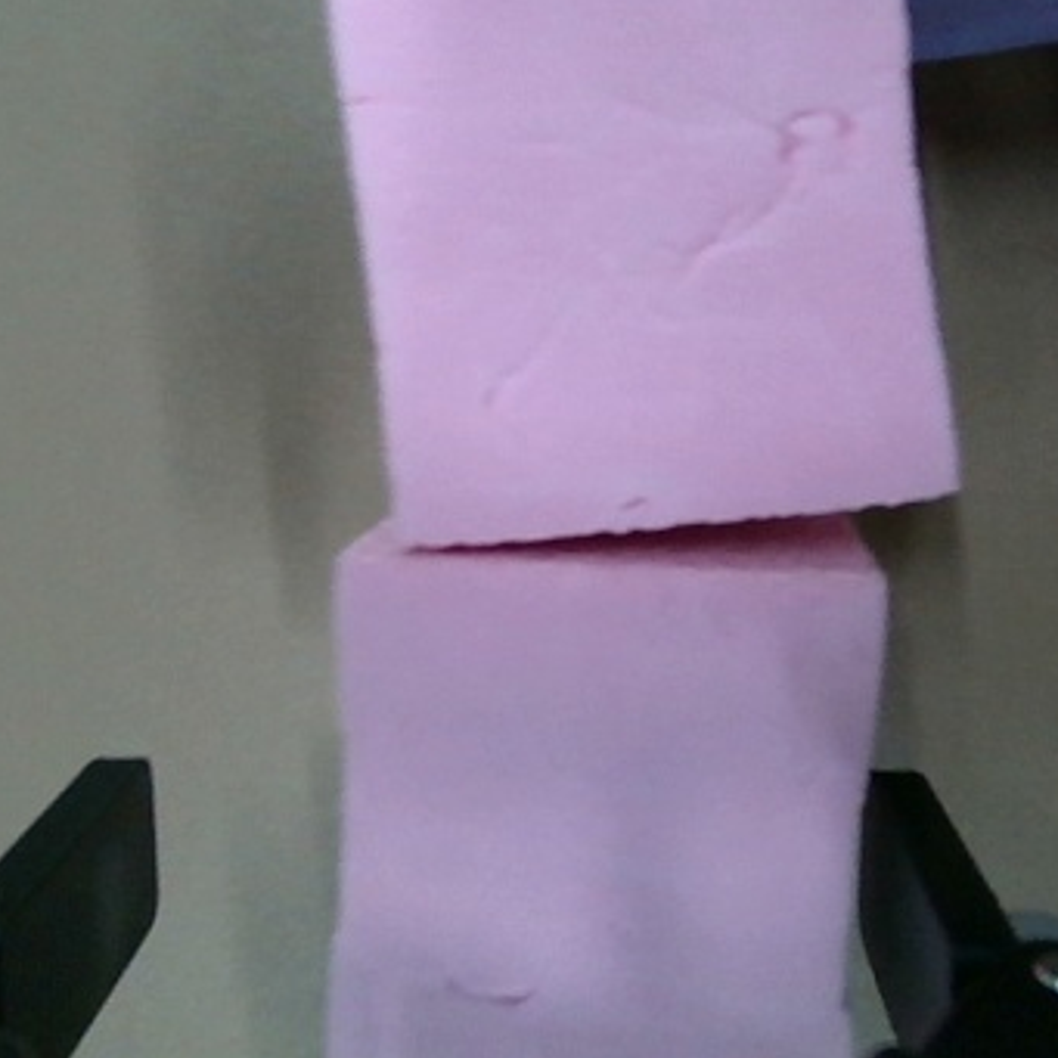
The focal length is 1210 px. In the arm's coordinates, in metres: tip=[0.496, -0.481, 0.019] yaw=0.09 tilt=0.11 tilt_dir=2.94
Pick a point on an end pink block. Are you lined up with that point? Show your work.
End pink block: at (603, 802)
Spot straight below the gripper: (511, 833)
Error right in the picture ≈ 0.016 m
Error up in the picture ≈ 0.019 m
Picture right, in the arm's axes = (cos(yaw), sin(yaw)) = (cos(0.09), sin(0.09)) = (0.996, 0.090)
Picture up, in the arm's axes = (-sin(yaw), cos(yaw)) = (-0.090, 0.996)
Move = error right × picture right + error up × picture up = 0.016 × (0.996, 0.090) + 0.019 × (-0.090, 0.996) = (0.014, 0.020) m
New position = tip + move = (0.496, -0.481) + (0.014, 0.020) = (0.510, -0.461) m
Distance to move = √(0.014² + 0.020²) = 0.024 m
Lined up (within 0.02 m)? 0.024 ≥ 0.02, so no
